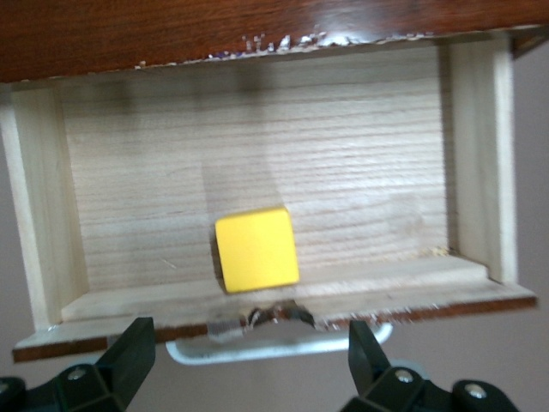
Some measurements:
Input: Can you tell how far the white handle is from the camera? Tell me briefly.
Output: 23.4 cm from the camera.
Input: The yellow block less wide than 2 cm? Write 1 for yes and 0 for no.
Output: 0
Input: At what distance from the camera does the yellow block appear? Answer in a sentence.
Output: The depth is 21.7 cm.
